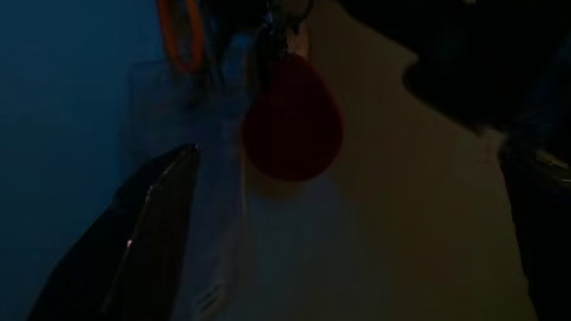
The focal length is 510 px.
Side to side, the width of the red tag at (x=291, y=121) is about 0.04m.
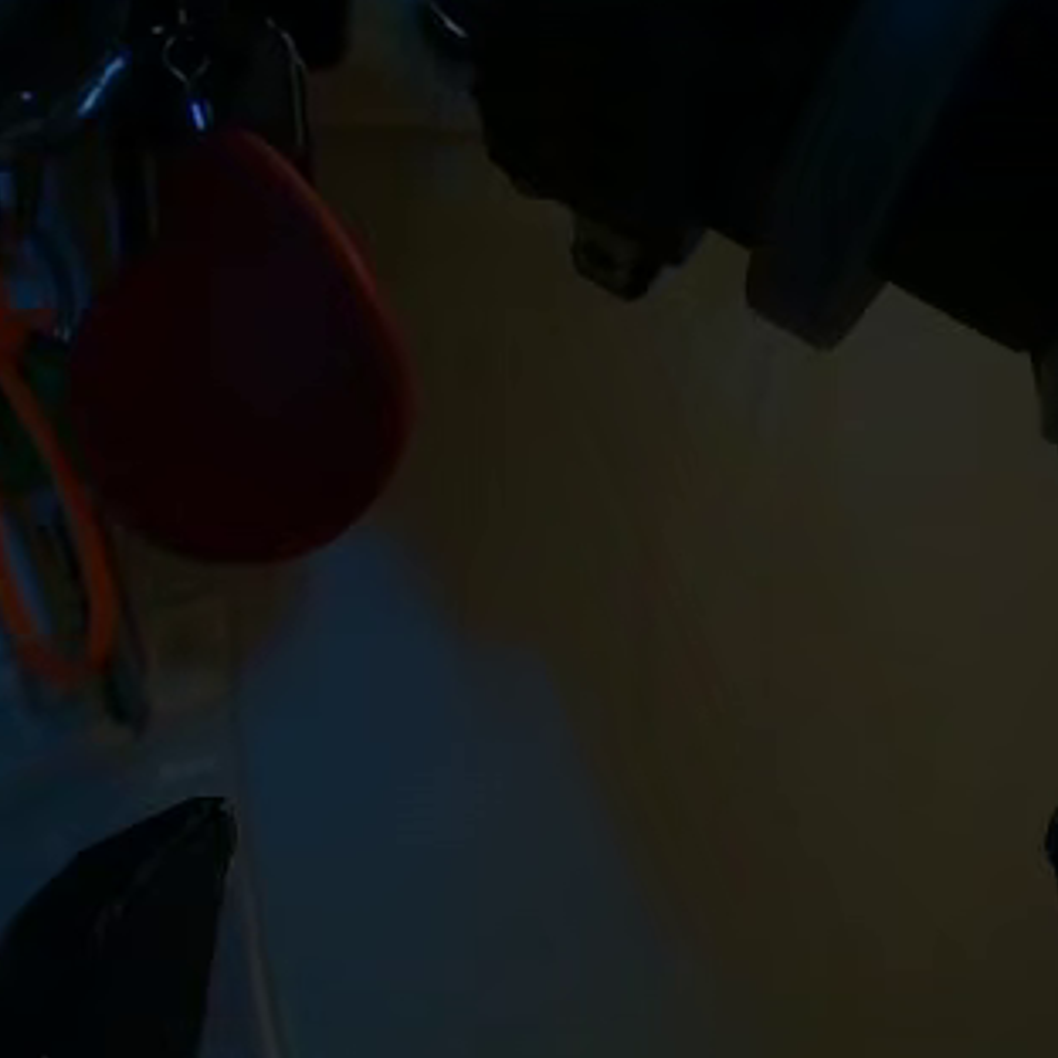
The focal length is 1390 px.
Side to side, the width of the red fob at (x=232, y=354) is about 0.04m.
